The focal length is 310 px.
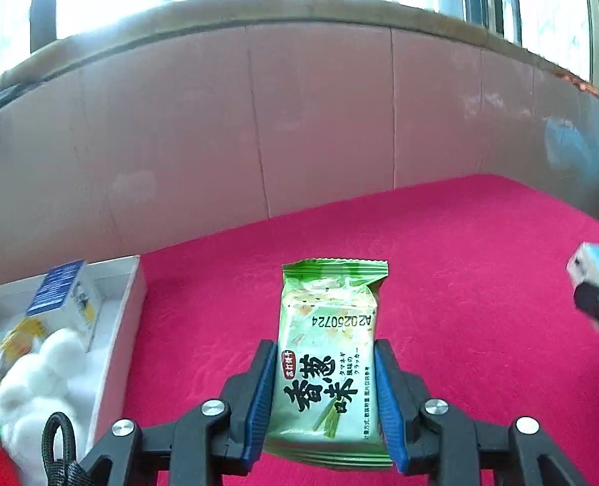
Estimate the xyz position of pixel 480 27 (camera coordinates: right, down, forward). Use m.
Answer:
(0.338, -0.436, 0.419)

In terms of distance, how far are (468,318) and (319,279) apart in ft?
0.491

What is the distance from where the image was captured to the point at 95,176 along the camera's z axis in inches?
11.96

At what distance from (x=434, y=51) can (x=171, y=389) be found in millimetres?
528

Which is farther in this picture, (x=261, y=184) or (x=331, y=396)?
(x=261, y=184)

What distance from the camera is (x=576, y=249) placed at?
0.266m

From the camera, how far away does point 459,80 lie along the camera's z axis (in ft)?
1.337

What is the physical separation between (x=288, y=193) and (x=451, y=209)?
22.0cm

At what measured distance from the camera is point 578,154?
63.0cm

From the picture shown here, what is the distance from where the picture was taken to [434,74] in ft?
1.285

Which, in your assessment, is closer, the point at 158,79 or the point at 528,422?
the point at 528,422

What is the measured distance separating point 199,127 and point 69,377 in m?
0.286

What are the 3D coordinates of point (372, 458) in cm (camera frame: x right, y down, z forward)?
(2.4, 7.5, 8.7)

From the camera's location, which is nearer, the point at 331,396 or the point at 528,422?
the point at 528,422

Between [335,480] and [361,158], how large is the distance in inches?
15.16

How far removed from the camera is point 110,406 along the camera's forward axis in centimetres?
14.7

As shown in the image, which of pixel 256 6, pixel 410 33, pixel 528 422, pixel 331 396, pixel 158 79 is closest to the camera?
pixel 528 422

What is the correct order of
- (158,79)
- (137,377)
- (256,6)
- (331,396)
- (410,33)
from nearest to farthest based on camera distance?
(331,396) < (137,377) < (158,79) < (256,6) < (410,33)

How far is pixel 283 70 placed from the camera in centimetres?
33.0

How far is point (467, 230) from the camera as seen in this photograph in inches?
12.97

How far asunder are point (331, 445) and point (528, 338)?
19.1 centimetres

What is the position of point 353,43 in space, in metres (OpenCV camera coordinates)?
(0.063, -0.262, 0.338)

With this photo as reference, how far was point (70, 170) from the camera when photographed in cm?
28.7
